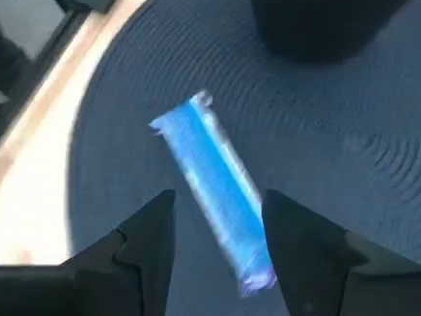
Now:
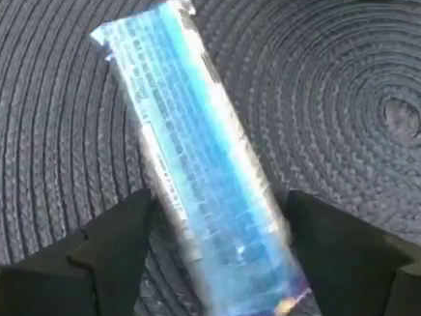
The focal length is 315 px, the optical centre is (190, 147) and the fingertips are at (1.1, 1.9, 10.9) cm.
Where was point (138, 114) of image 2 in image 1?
[184, 165]
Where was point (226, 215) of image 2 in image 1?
[237, 216]
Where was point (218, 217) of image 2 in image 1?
[233, 217]
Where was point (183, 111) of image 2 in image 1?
[208, 161]
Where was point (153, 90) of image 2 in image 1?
[190, 150]
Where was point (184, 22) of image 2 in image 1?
[203, 110]
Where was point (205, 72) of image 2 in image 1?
[217, 138]
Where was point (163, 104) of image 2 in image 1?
[197, 158]
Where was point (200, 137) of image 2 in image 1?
[220, 174]
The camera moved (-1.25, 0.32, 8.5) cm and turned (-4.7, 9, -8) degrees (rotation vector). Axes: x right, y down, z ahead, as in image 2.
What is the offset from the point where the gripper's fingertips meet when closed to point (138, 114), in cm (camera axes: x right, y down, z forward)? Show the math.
Match in image 1: (184, 165)
Lens distortion: small
With the camera's turn undone = (184, 165) rotated by (4.7, -9, 8) degrees = (133, 135)
Parallax in y = 135 - 114 = 21 px
Pixels from centre = 135 - 147 = -12 px
Depth = (focal length · move down - pixels from centre · move ahead) / parallax = (315 · 0.32 - (-12) · 8.5) / 21 = (100.8 - (-102)) / 21 = 202.8 / 21 = 9.7 cm
Right of the camera = (x - centre x) · depth / focal length = (138 - 190) · 9.7 / 315 = -1.6 cm
Down from the camera = (y - centre y) · depth / focal length = (114 - 147) · 9.7 / 315 = -1.0 cm
From the fingertips = (right, down, depth) - fingertips = (-1.6, -1.0, 9.7) - (1.1, 1.9, 10.9) = (-2.7, -2.9, -1.2) cm
If I closed now, would that point be between the fingertips? no
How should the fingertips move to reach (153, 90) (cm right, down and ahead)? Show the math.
Match in image 1: (190, 150)
Lens distortion: small
With the camera's turn undone = (190, 150) rotated by (4.7, -9, 8) degrees = (142, 121)
Parallax in y = 121 - 90 = 31 px
Pixels from centre = 121 - 147 = -26 px
Depth = (focal length · move down - pixels from centre · move ahead) / parallax = (315 · 0.32 - (-26) · 8.5) / 31 = (100.8 - (-221)) / 31 = 321.8 / 31 = 10.4 cm
Right of the camera = (x - centre x) · depth / focal length = (153 - 190) · 10.4 / 315 = -1.2 cm
Down from the camera = (y - centre y) · depth / focal length = (90 - 147) · 10.4 / 315 = -1.9 cm
From the fingertips = (right, down, depth) - fingertips = (-1.2, -1.9, 10.4) - (1.1, 1.9, 10.9) = (-2.3, -3.8, -0.5) cm
If I closed now, would that point be between the fingertips? no
